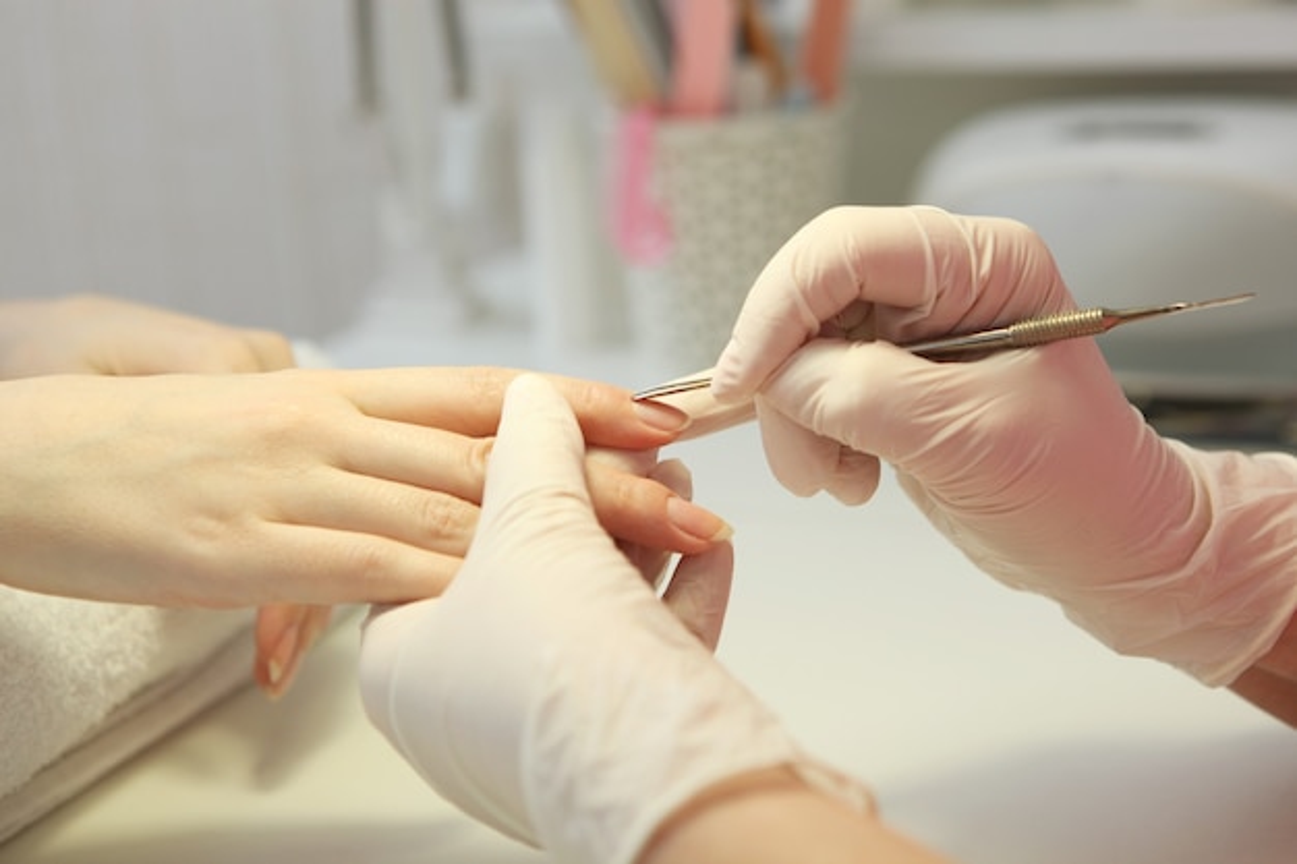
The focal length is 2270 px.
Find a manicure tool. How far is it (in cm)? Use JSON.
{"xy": [1007, 338], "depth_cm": 50.2}
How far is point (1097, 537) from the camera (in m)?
0.517
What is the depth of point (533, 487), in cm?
48.7
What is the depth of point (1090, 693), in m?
0.592
